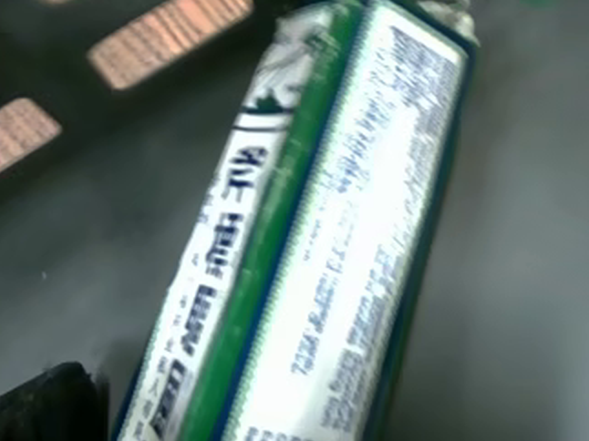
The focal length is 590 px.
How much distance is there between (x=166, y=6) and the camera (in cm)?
8.9

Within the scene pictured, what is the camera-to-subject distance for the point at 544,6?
117 millimetres

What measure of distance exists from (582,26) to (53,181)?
0.352 feet

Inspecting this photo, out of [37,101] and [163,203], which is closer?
[37,101]

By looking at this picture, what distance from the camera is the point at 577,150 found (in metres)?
0.11

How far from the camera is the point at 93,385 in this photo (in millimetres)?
99

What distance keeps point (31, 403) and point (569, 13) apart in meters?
0.12

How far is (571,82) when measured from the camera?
11.6cm

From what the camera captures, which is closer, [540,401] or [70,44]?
[70,44]

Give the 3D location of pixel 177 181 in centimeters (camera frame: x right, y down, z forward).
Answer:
(-2.0, -0.7, 11.3)

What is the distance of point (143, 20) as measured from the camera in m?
0.09

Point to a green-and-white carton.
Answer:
(314, 259)

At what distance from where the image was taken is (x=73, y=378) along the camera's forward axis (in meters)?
0.10

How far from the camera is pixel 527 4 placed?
0.12 meters

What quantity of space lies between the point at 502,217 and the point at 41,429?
0.08m

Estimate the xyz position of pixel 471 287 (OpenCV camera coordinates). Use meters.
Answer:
(0.034, 0.013, 0.111)

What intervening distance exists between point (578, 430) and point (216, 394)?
2.76 inches
